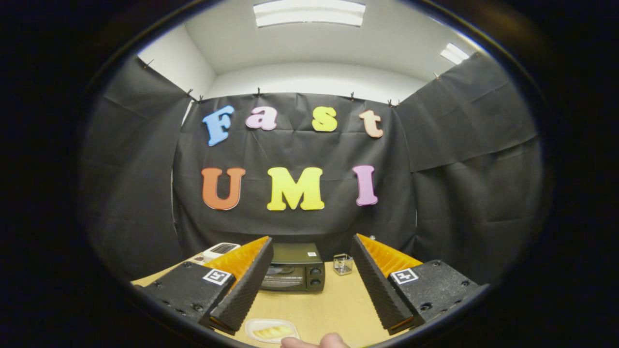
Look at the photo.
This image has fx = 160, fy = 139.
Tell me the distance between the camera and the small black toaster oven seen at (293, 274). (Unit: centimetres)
43.8
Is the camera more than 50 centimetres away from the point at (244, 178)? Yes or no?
yes
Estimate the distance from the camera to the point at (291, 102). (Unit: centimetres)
115.0
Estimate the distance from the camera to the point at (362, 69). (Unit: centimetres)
144.8
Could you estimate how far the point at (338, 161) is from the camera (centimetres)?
107.2
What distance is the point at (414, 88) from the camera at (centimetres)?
140.2
